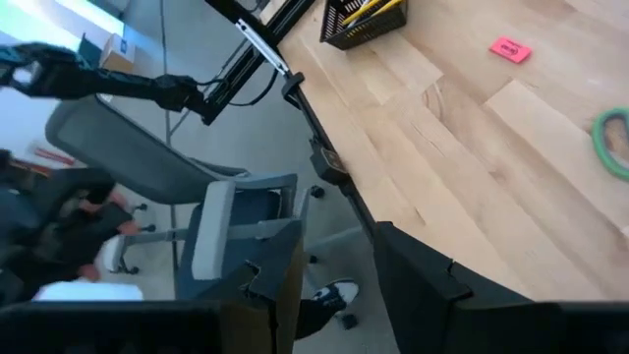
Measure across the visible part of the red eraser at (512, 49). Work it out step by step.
Physical size ≈ 4.4 cm
Endpoints: (495, 41), (526, 57)
Apparent size = √((526 - 495)² + (57 - 41)²) = 35 px
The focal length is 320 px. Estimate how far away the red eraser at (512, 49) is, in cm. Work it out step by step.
Depth = focal length × physical size / apparent size = 320 × 4.4 / 35 = 40.2 cm
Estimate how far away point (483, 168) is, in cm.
37.2
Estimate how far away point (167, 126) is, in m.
3.44
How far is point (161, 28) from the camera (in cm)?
483.5
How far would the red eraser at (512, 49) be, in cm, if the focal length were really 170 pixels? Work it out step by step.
Depth = focal length × physical size / apparent size = 170 × 4.4 / 35 = 21.4 cm
